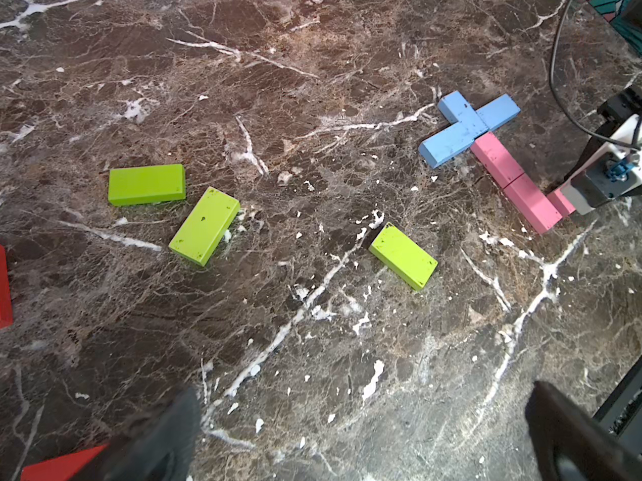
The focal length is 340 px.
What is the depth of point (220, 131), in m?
0.349
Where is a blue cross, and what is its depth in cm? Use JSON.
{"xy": [472, 123], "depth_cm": 40.4}
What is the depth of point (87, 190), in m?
0.300
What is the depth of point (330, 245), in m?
0.325
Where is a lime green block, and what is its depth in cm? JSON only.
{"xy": [394, 249], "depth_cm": 31.9}
